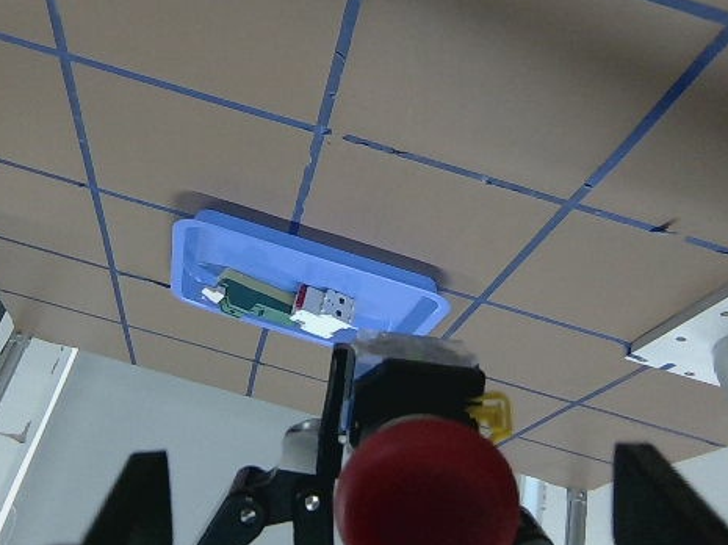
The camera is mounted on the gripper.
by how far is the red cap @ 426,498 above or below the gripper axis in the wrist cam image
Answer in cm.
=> 0.4 down
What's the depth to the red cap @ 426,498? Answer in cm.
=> 15.3
